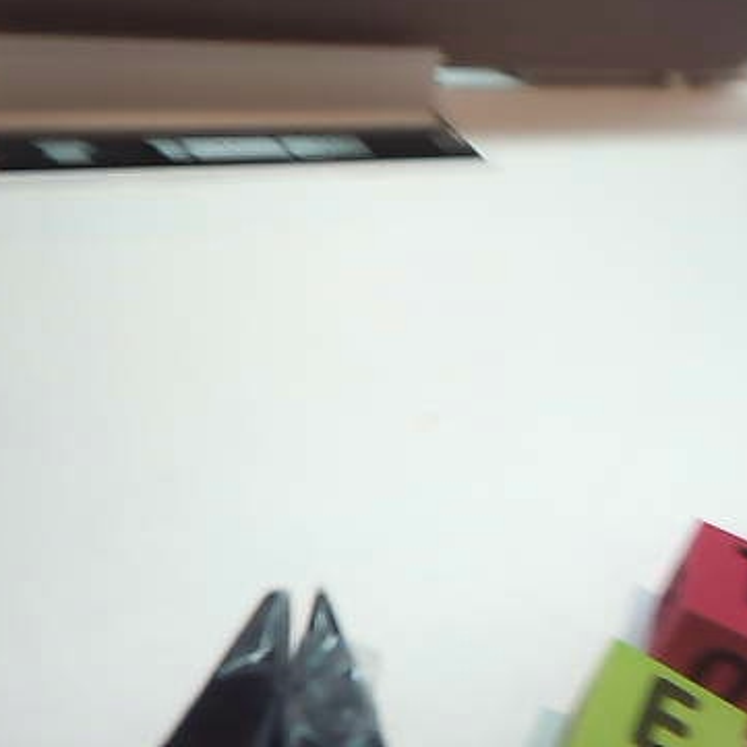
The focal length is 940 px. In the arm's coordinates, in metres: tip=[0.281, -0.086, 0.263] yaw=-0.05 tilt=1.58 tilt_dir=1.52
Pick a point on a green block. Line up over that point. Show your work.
Green block: pixel (642, 704)
Spot straight below the gripper: below the image
Gap right in the image: about 0.123 m
Gap up in the image: about 0.139 m
Image right, in the arm's axes = (cos(yaw), sin(yaw)) = (cos(-0.05), sin(-0.05)) = (0.999, -0.050)
Image up, in the arm's axes = (-sin(yaw), cos(yaw)) = (0.050, 0.999)
Move = gap right * image right + gap up * image up = 0.123 * (0.999, -0.050) + 0.139 * (0.050, 0.999) = (0.130, 0.133) m
Target = tip + move = (0.281, -0.086) + (0.130, 0.133) = (0.411, 0.047) m
Distance to move = sqrt(0.130^2 + 0.133^2) = 0.186 m
Lined up before moving (within 0.02 m)? 0.186 >= 0.02, so no
